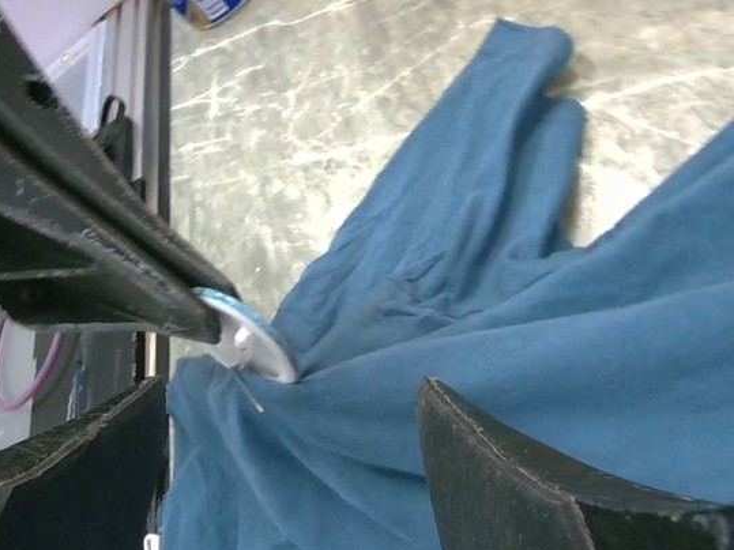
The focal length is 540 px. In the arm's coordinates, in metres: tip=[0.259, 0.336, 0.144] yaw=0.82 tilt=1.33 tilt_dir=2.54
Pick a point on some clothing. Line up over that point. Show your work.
Clothing: at (300, 537)
Going straight down, the gripper lands at: (440, 459)
Offset right in the image ~ -0.068 m
Offset up in the image ~ -0.033 m
Image right, in the arm's axes = (cos(yaw), sin(yaw)) = (cos(0.82), sin(0.82)) = (0.682, 0.731)
Image up, in the arm's axes = (-sin(yaw), cos(yaw)) = (-0.731, 0.682)
Move = offset right * image right + offset up * image up = -0.068 * (0.682, 0.731) + (-0.033) * (-0.731, 0.682) = (-0.022, -0.072) m
Goal = tip + move = (0.259, 0.336) + (-0.022, -0.072) = (0.237, 0.264) m
Distance to move = sqrt((-0.022)**2 + (-0.072)**2) = 0.075 m
Lined up already (within 0.02 m)? 0.075 >= 0.02, so no
